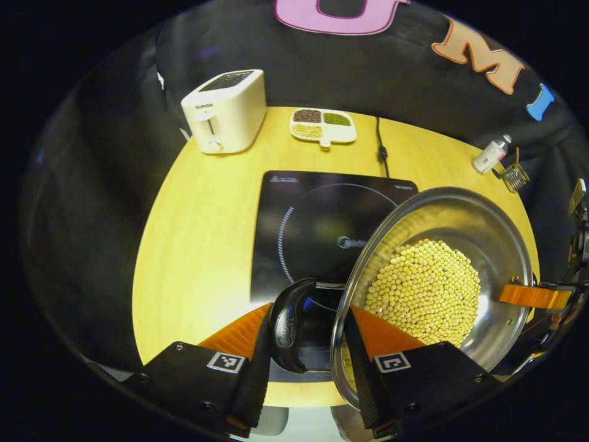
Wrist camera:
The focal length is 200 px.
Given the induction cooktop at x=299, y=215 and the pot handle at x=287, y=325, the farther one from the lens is the induction cooktop.
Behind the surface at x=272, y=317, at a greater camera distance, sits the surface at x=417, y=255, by 73 millimeters.
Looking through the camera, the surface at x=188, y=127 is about 531 millimeters away.
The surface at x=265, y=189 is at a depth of 285 millimeters.
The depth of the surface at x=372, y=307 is 169 millimeters.
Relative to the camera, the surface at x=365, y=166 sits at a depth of 380 millimeters.
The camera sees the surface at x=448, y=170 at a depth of 398 millimeters.
